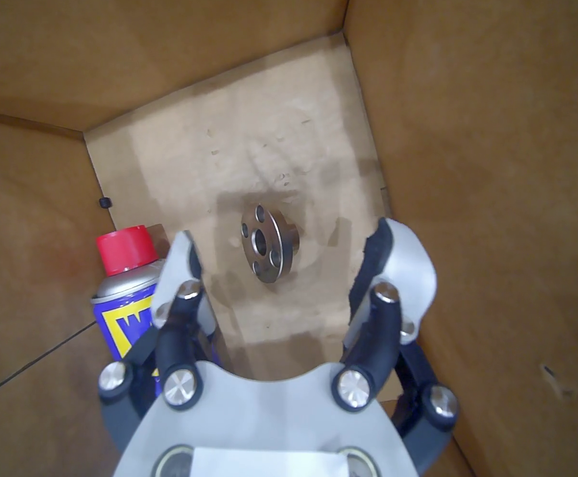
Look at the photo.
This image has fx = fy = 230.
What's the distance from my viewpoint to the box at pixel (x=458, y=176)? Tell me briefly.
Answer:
Its depth is about 3.3 in.
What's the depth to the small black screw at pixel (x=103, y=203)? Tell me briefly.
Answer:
7.0 in or so.
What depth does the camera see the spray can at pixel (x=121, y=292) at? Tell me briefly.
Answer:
The depth is 5.2 in.
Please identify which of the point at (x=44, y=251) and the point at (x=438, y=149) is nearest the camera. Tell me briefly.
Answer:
That would be the point at (x=438, y=149).
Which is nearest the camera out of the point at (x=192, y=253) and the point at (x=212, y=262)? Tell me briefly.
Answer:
The closer one is the point at (x=192, y=253).
